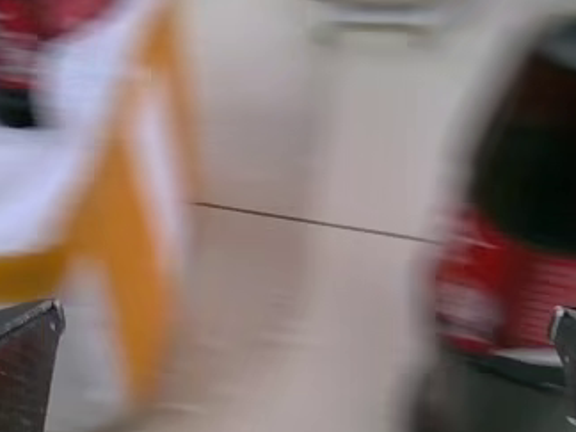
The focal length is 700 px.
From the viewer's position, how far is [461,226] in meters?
0.170

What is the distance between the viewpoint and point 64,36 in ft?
0.777

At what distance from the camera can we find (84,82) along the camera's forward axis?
0.740 ft

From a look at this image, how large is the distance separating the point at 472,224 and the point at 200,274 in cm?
14.6

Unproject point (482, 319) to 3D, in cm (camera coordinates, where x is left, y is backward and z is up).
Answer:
(-4.7, -17.4, -2.5)

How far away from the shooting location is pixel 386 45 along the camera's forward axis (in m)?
0.420

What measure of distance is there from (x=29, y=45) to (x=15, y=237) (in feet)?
0.304

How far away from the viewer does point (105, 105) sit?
21.6cm

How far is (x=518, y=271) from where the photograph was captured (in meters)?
0.159

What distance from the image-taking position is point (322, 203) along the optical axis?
0.319 metres

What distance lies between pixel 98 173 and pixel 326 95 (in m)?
0.209

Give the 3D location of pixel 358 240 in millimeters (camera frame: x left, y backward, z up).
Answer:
(-29, -300, -11)

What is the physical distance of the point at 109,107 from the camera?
215mm

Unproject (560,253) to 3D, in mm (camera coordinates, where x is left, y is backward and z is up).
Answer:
(-56, -152, -8)

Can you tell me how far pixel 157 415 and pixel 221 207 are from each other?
4.32 inches

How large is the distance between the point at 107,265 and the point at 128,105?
5.9cm

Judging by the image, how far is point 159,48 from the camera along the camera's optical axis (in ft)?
0.866
